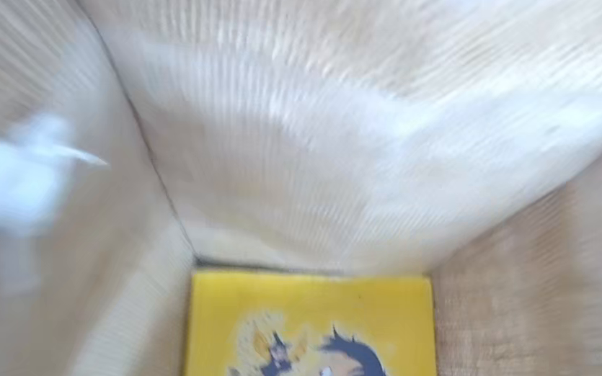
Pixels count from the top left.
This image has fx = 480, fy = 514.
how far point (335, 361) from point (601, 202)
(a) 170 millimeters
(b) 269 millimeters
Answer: (a)
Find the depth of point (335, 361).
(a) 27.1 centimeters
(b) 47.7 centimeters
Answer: (a)
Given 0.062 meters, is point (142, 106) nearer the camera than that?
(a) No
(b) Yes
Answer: (a)
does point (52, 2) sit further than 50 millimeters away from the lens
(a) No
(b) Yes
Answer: (b)
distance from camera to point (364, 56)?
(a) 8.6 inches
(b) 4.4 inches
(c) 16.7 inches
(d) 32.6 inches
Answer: (b)
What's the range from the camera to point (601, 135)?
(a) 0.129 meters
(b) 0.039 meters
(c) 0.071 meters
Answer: (a)
